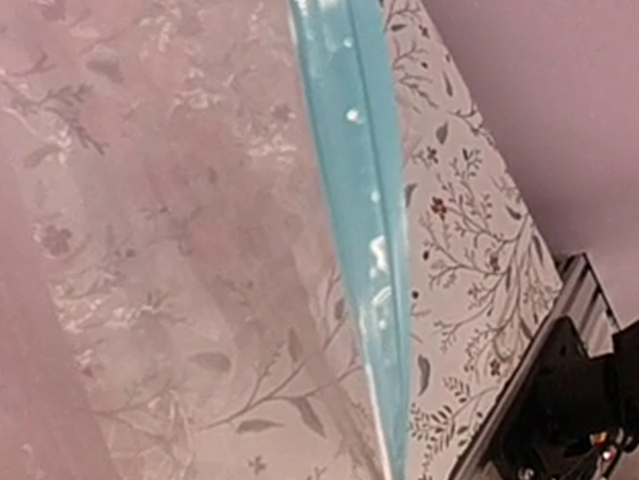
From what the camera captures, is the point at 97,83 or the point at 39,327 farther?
the point at 97,83

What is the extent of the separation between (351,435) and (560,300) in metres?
0.33

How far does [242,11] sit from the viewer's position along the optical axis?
427mm

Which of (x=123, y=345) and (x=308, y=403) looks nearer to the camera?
(x=123, y=345)

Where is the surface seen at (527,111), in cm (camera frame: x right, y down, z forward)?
(21.0, -12.9, 67.7)

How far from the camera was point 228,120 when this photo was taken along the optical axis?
1.280 ft

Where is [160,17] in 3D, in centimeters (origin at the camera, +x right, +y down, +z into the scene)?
(-9.1, -12.3, 37.4)

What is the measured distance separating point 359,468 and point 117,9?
0.28 metres

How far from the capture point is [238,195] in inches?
14.94

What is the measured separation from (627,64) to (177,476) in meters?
0.54

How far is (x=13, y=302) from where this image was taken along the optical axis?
26.8 centimetres

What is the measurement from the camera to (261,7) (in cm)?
44.2

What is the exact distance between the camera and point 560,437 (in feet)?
1.65

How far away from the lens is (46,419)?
10.35 inches

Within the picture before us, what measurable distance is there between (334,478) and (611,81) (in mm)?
467

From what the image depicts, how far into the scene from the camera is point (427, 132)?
54.7 centimetres

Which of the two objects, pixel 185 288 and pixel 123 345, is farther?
pixel 185 288

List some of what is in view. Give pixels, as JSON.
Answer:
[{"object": "light-blue strip", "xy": [338, 56]}]
